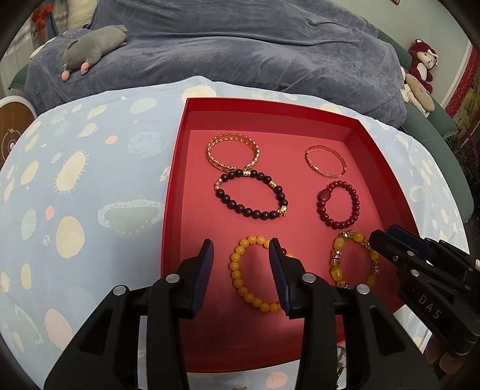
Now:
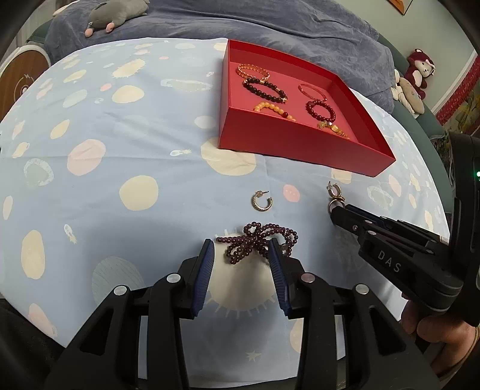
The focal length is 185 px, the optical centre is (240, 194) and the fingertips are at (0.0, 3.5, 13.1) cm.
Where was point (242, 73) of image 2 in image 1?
[214, 161]
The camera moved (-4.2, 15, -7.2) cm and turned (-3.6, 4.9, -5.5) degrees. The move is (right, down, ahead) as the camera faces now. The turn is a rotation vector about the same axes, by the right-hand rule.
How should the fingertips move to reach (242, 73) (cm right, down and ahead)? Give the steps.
Same point in image 1: (214, 161)
Lens distortion: too large to triangulate
Depth by eye: about 25.6 cm
Right of the camera: about 0.4 cm
Down from the camera: about -19.9 cm
From the fingertips = (right, down, depth) - fingertips = (0.4, -19.9, 25.6) - (0.0, 3.5, 13.1) = (0.4, -23.4, 12.5) cm
Is that point where the fingertips would close? no
